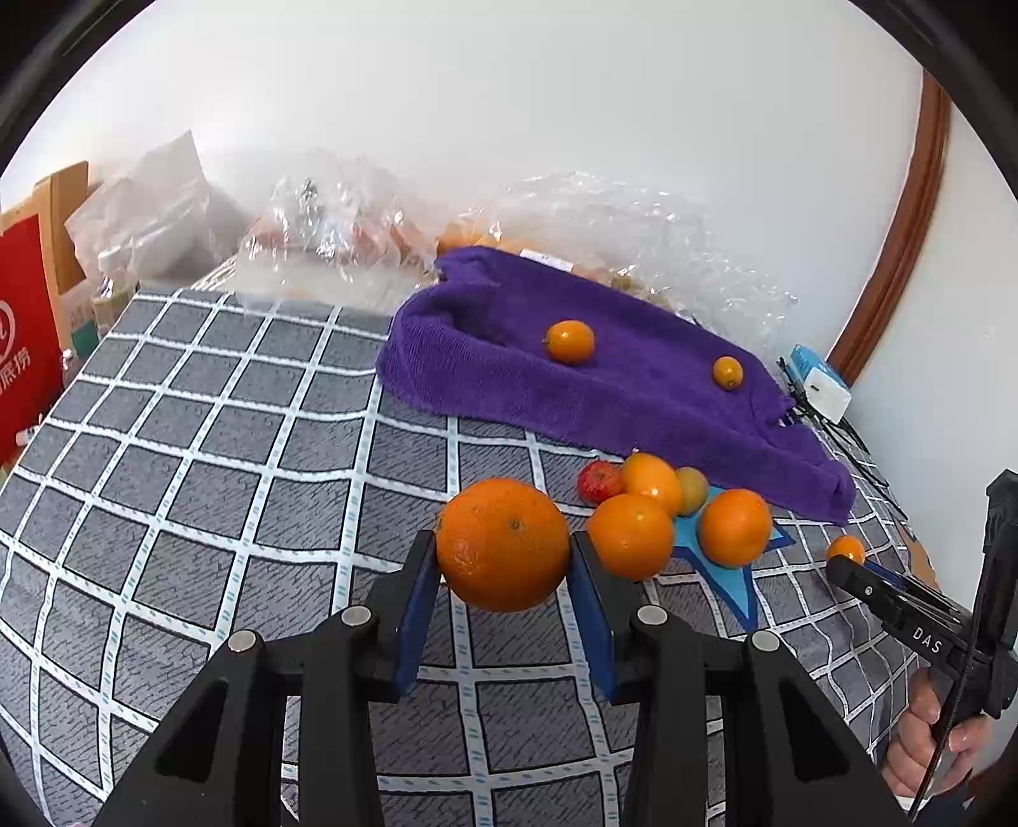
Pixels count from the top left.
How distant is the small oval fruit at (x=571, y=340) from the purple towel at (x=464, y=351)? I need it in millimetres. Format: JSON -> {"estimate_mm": 98}
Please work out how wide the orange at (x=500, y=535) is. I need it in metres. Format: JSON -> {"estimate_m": 0.037}
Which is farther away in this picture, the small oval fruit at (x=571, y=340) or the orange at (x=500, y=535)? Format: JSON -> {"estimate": "small oval fruit"}
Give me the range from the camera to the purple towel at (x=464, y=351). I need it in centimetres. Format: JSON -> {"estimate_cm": 19.1}
